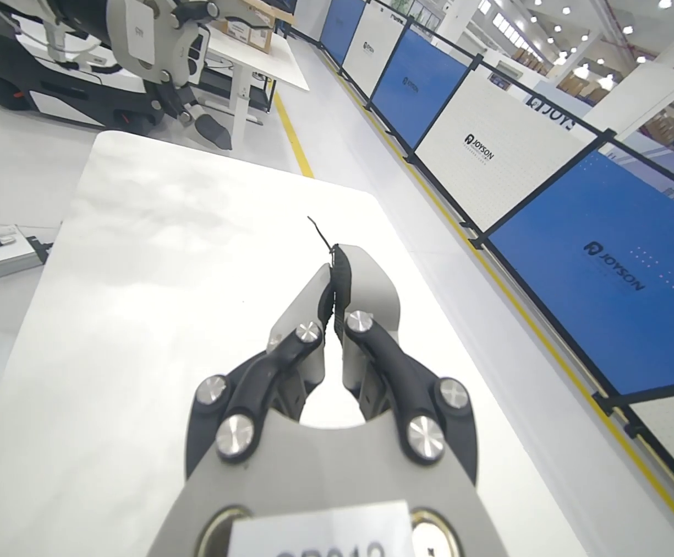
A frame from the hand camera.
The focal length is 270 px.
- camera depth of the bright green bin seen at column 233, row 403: Bright green bin not visible.
- range to the white table seen at column 148, row 221: 33.7 cm.
- the spot at column 332, row 347/the spot at column 577, row 119 farther from lens: The spot at column 577, row 119.
